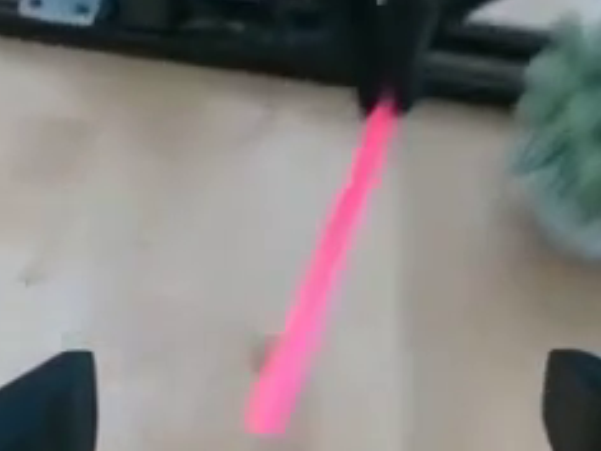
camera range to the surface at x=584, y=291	47.9 cm.
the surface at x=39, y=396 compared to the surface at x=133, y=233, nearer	The surface at x=39, y=396.
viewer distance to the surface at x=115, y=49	55.0 cm.
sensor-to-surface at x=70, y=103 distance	51.5 cm.
